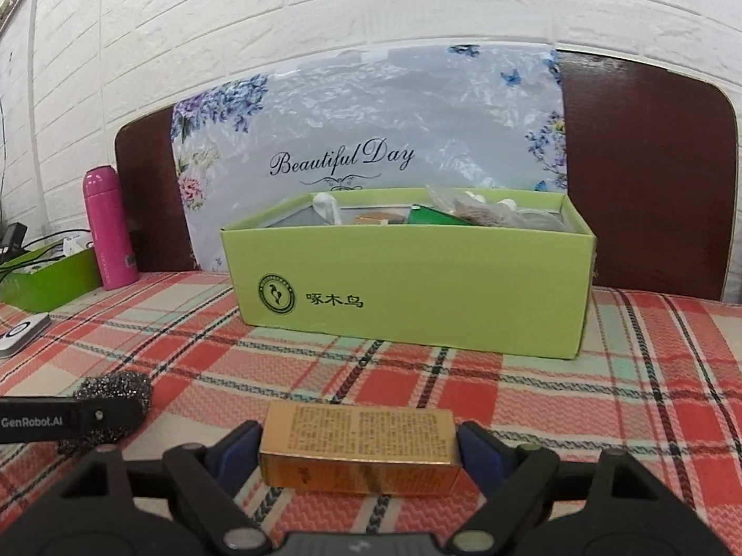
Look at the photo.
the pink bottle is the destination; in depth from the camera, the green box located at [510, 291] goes farther
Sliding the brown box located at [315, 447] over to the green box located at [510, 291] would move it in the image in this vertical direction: up.
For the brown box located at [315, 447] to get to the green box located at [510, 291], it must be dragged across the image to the right.
